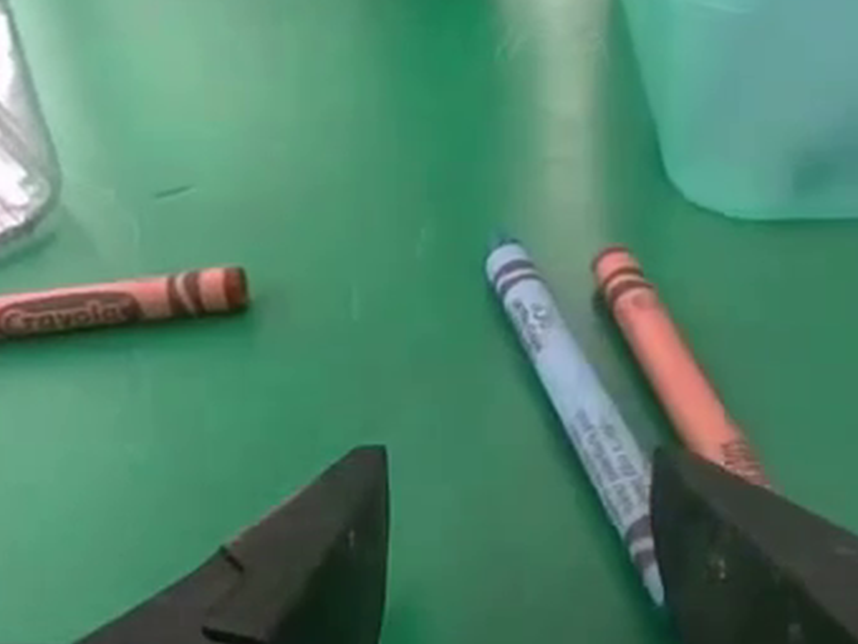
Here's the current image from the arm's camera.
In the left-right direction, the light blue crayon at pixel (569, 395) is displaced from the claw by 0.9 cm to the right.
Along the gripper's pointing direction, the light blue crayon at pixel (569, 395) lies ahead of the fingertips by 2.5 cm.
